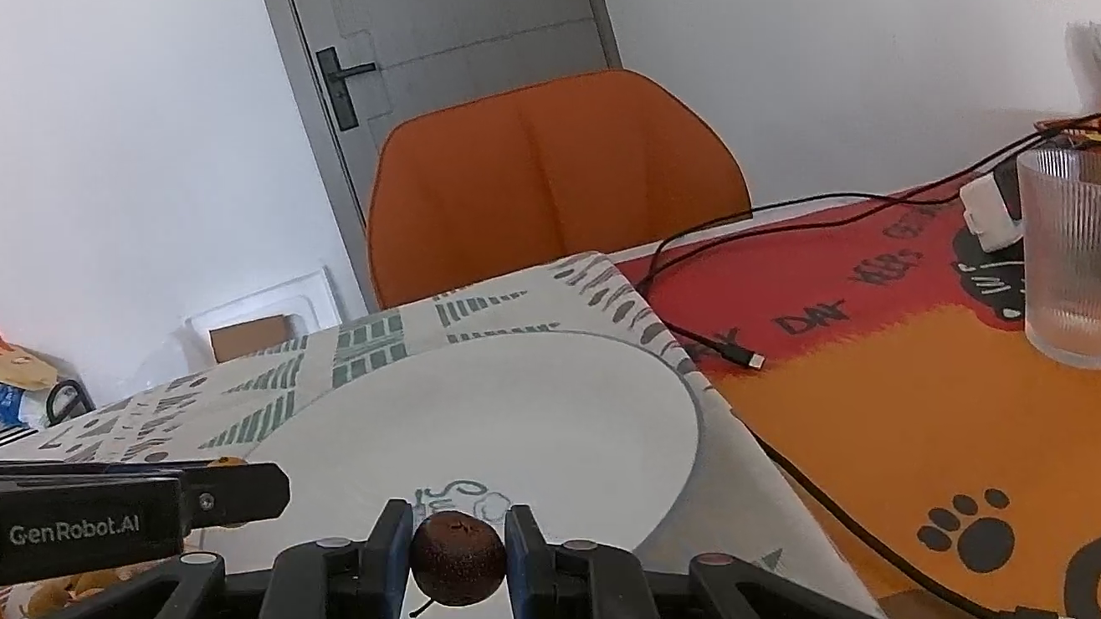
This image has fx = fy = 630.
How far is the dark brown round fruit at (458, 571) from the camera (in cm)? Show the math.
Actual span ≈ 1.9 cm
Opposite edges: (455, 511), (461, 606)
Span in the image = √((461 - 455)² + (606 - 511)²) = 95 px
Distance = focal length · actual span / span in the image = 630 · 1.9 / 95 = 12.6 cm
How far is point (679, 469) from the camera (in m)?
0.196
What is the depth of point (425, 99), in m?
1.569
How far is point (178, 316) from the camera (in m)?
1.741
